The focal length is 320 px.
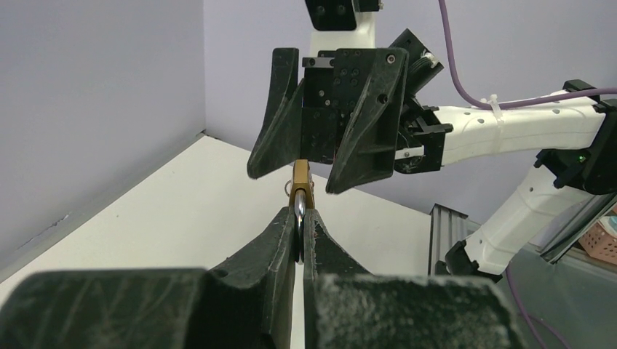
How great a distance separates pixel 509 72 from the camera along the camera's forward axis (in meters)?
0.67

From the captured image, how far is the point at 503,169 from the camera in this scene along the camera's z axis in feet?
2.48

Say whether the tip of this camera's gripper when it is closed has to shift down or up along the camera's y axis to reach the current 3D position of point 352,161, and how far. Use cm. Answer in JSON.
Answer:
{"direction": "up", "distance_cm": 2.8}

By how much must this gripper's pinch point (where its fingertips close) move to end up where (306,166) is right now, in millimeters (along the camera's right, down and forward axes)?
(2, -23, 17)

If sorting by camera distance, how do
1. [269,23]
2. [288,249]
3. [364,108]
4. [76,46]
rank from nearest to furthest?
[288,249] → [364,108] → [76,46] → [269,23]

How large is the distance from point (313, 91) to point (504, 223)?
1.289 ft

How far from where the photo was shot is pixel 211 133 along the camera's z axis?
102.0 centimetres

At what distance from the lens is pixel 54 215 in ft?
2.01

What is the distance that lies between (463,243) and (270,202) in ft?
1.43

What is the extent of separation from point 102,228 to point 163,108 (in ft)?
1.07

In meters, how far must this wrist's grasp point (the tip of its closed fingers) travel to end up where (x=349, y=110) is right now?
0.14

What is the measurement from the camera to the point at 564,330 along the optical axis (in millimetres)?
633

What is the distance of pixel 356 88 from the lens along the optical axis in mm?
260

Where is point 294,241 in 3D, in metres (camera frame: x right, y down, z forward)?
(-0.006, 0.022, 0.111)

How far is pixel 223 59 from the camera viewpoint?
33.86 inches

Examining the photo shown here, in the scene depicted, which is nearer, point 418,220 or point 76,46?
point 76,46

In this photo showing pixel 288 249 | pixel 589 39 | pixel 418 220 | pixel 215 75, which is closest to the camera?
pixel 288 249

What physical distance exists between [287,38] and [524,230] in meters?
0.64

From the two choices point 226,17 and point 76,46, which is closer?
point 76,46

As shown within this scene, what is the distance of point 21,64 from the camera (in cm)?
47.1

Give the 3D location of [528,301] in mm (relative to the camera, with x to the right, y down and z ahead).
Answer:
(466, 267, 674)

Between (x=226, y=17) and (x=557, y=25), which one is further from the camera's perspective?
(x=226, y=17)

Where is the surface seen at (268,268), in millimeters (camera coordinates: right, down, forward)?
(-11, 22, 78)

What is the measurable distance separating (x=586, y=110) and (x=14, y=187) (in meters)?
0.83

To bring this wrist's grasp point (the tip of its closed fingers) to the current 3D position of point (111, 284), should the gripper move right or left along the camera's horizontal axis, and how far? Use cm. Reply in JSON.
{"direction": "left", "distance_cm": 1.7}

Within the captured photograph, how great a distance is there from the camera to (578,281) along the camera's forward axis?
746mm

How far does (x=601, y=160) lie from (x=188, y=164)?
819 millimetres
